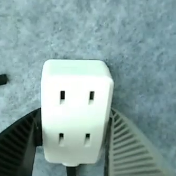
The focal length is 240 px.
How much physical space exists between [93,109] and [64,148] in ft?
0.083

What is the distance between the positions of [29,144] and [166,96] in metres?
0.070

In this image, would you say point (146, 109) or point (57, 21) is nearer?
point (57, 21)

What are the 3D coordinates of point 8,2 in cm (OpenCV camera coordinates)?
(-3.3, -3.6, 9.6)

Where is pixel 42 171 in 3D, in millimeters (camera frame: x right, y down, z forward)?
(-27, 48, 139)

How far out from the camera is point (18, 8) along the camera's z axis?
0.098 meters

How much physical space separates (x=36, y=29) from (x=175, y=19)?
6.0 centimetres

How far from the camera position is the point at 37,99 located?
0.118 metres

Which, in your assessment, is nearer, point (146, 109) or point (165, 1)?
point (165, 1)

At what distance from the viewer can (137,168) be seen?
0.088 metres

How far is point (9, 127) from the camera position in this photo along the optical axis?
104 millimetres

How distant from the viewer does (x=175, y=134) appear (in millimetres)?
133

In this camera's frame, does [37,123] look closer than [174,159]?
Yes

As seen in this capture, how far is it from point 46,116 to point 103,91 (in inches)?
1.03

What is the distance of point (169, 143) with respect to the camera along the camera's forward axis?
0.445 ft

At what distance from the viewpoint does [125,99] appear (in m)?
0.121

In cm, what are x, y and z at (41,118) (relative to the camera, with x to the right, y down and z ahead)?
(-2.0, 1.3, 10.3)

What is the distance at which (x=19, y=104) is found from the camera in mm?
118

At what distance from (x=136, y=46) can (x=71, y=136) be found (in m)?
0.050

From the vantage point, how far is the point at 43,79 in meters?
0.092
